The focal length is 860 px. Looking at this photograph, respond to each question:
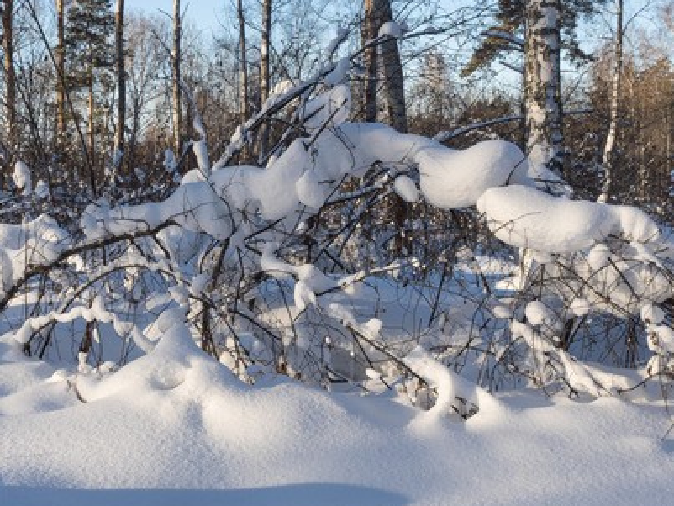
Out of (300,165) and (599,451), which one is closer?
(599,451)

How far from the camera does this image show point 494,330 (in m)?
3.07

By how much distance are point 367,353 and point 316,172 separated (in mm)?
625

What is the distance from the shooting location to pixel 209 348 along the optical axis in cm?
290

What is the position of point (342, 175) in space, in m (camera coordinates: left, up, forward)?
(-0.01, 0.26, 2.91)

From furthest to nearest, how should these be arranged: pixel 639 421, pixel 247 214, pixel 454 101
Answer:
pixel 454 101 > pixel 247 214 > pixel 639 421

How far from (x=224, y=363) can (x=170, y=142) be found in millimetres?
6541

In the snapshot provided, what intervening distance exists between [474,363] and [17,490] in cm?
155

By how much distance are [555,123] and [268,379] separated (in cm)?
294

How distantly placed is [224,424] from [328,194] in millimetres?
974

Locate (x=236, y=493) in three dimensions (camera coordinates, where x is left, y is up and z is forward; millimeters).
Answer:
(239, -569, 1991)

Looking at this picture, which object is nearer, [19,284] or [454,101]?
[19,284]

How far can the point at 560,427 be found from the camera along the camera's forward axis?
7.63ft

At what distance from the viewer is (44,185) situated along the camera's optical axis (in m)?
4.59

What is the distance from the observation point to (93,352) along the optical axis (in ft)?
10.2

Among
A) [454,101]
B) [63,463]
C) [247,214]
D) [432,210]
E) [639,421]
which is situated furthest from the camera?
[454,101]

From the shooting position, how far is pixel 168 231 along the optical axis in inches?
118

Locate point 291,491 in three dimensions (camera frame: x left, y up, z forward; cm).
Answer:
(11, -56, 201)

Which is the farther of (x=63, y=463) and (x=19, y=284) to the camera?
(x=19, y=284)

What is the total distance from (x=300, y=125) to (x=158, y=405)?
119cm

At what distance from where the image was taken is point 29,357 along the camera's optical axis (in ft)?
9.89

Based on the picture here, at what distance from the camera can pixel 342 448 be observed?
218cm

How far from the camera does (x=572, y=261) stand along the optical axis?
9.15 feet
